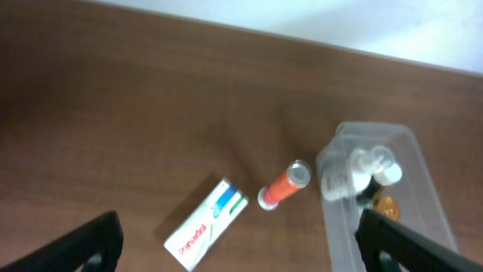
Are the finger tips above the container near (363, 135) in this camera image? No.
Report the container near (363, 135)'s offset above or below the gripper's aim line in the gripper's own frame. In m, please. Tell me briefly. Shift 0.098 meters down.
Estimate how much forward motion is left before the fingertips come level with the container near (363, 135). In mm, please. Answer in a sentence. The along-axis distance from the fingertips to the container near (363, 135) works out to 280 millimeters.
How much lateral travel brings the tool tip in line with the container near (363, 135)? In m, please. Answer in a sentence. The lateral offset of the container near (363, 135) from the gripper fingertips is 0.194 meters to the right.
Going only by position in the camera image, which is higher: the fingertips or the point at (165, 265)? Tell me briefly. The fingertips are higher in the camera image.
